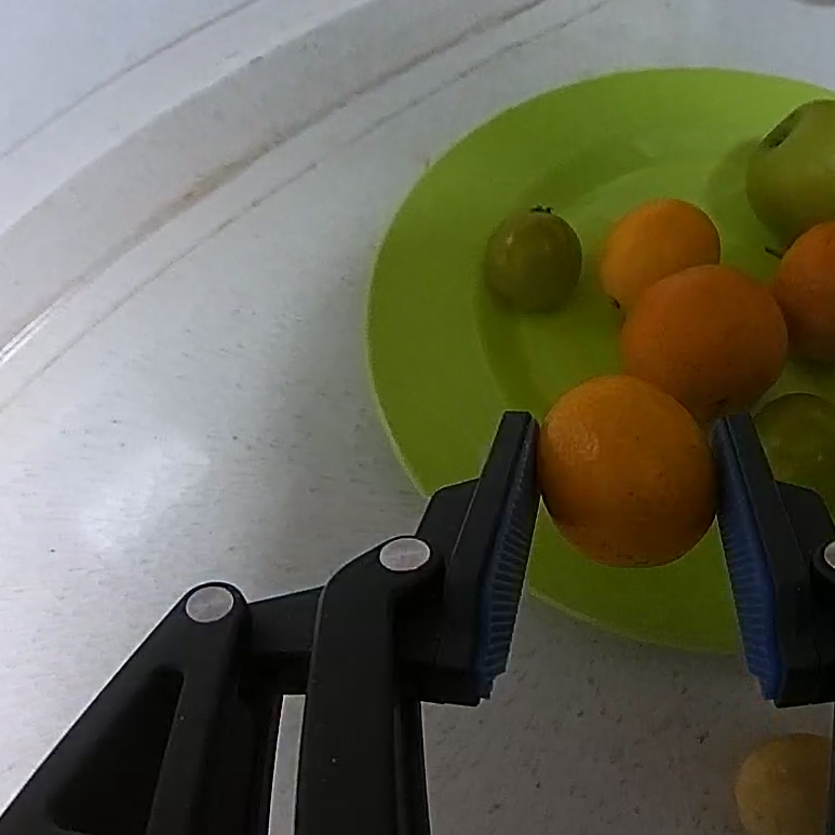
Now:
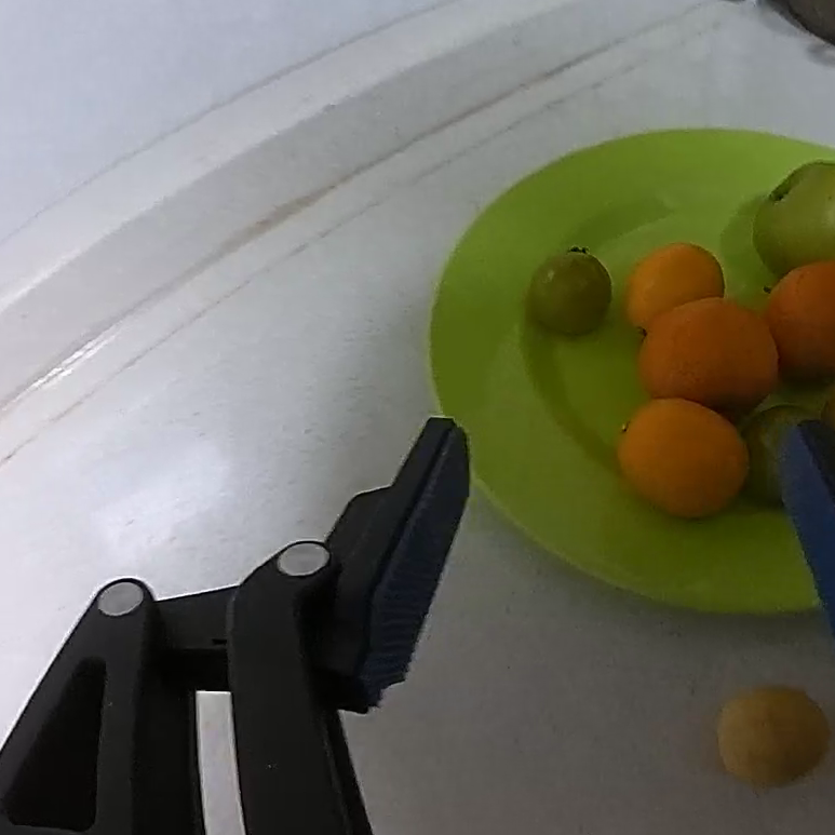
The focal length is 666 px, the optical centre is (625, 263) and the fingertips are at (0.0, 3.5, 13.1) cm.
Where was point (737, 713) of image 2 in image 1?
[758, 767]
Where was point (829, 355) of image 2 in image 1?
out of view
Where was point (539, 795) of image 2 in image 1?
out of view
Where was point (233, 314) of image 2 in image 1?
[153, 303]
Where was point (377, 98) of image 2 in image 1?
[312, 48]
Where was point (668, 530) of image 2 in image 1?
[652, 553]
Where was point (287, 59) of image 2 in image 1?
[209, 11]
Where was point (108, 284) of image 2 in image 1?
[21, 277]
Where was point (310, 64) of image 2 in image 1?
[235, 14]
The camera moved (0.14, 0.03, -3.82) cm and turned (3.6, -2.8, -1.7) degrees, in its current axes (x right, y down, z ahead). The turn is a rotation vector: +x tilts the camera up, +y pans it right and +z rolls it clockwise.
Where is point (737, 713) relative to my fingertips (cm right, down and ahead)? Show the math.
Match in image 1: (758, 767)
Lens distortion: too large to triangulate
Depth by eye ≈ 13.3 cm
Right of the camera ≈ 2.7 cm
Down from the camera ≈ 10.9 cm
Offset = (right, down, depth) − fingertips = (2.7, 10.9, 13.3) − (0.0, 3.5, 13.1) = (2.7, 7.4, 0.2) cm
If I closed now, would that point be between the fingertips? no
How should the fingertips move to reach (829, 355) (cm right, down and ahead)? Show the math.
Match in image 1: out of view, so can't triangulate
Depth by eye ≈ 20.3 cm
Right of the camera ≈ 6.5 cm
Down from the camera ≈ 2.9 cm
Offset = (right, down, depth) − fingertips = (6.5, 2.9, 20.3) − (0.0, 3.5, 13.1) = (6.5, -0.6, 7.2) cm
If I closed now, would that point be between the fingertips? no
